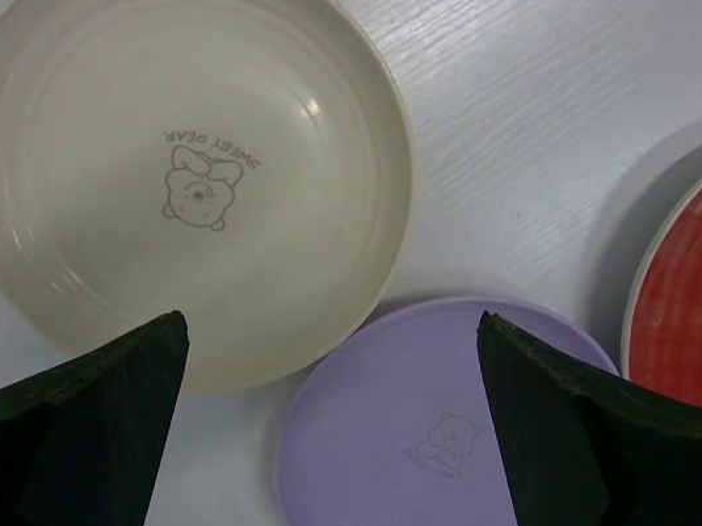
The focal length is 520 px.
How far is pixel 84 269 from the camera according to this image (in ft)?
0.819

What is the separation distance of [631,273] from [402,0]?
0.622ft

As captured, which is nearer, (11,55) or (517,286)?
(11,55)

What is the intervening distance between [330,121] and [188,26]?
7.4cm

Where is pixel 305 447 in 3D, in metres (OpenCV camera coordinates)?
(-0.026, 0.105, 0.291)

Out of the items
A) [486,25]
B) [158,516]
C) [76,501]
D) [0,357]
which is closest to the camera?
[76,501]

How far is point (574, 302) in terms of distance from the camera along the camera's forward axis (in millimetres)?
284

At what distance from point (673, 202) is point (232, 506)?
30.1 centimetres

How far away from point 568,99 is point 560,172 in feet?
0.119

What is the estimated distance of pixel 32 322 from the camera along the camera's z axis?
0.235 metres

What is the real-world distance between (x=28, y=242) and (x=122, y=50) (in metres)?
0.098

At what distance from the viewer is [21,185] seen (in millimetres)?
233

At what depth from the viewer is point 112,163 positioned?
0.239 metres

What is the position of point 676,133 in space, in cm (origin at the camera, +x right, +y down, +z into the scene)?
(16.9, -6.7, 26.4)

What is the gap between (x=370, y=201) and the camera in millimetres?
252

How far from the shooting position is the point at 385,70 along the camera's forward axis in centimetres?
21.8

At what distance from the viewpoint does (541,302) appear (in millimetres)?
283

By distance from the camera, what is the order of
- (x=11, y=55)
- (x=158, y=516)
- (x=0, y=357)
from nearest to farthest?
(x=11, y=55)
(x=0, y=357)
(x=158, y=516)

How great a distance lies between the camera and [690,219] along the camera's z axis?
0.257 metres

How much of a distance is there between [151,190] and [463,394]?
0.199 metres

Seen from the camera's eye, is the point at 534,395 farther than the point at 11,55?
No

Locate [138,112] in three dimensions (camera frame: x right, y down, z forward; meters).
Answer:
(-0.097, -0.069, 0.234)

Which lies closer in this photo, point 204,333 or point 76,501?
point 76,501
